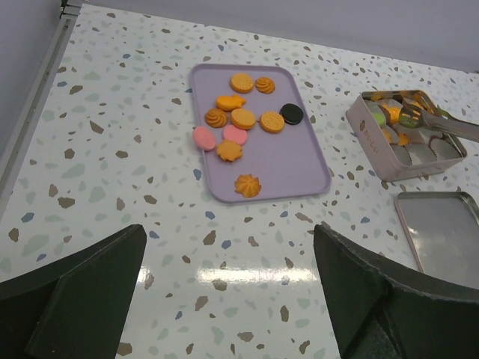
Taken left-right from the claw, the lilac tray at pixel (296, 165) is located 103 mm right.
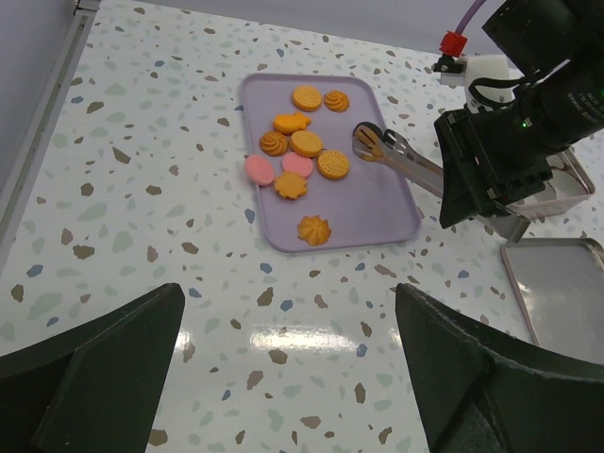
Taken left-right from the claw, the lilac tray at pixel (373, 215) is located 100 mm right.
